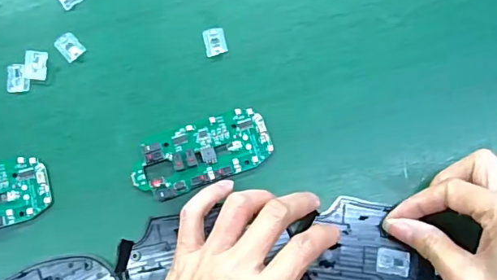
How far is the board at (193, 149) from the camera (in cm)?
32.4
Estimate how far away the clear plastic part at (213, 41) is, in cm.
34.7
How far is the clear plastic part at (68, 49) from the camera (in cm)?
34.7
